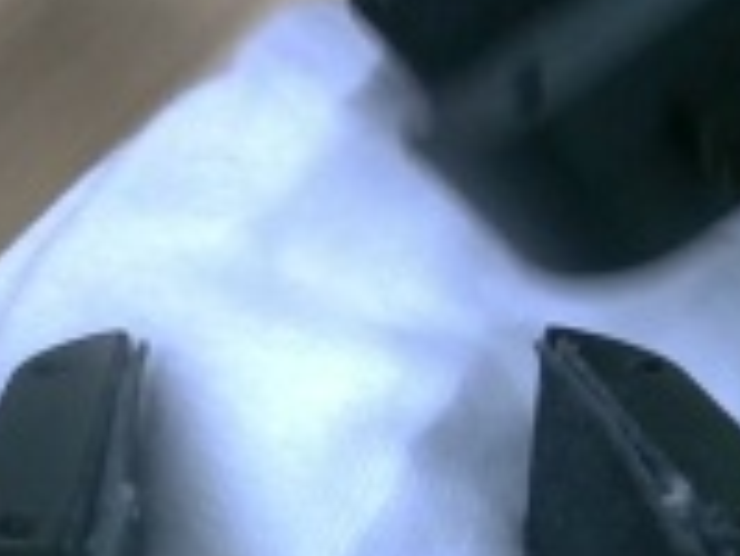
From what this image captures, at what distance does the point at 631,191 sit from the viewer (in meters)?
0.098

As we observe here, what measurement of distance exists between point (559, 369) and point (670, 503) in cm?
1.7

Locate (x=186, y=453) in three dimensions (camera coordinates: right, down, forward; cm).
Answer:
(-1.4, 1.3, 9.0)

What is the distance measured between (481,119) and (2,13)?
0.096 m

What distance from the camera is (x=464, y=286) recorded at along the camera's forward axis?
4.35 inches

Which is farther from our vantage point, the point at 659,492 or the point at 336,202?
the point at 336,202

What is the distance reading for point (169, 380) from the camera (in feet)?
0.307

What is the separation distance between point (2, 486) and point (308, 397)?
2.9cm

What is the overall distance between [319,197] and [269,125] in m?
0.010

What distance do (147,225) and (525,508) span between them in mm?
39

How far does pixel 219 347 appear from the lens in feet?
0.313

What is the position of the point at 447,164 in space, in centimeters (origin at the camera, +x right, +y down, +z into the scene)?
(0.6, -0.9, 10.2)

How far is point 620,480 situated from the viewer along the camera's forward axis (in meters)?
0.080

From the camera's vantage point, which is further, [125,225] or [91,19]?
[91,19]

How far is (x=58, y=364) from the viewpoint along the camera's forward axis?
0.276ft

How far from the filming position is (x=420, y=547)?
0.291 ft

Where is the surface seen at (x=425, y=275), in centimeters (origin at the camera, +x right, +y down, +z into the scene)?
(0.5, 0.0, 10.7)

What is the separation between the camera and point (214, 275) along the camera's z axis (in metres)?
0.100

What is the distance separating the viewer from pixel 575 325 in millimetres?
110

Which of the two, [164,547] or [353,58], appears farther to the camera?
[353,58]

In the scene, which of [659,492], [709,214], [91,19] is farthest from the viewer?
[91,19]

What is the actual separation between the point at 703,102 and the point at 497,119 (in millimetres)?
15

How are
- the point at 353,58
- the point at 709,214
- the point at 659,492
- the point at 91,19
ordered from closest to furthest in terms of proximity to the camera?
the point at 659,492 → the point at 709,214 → the point at 353,58 → the point at 91,19
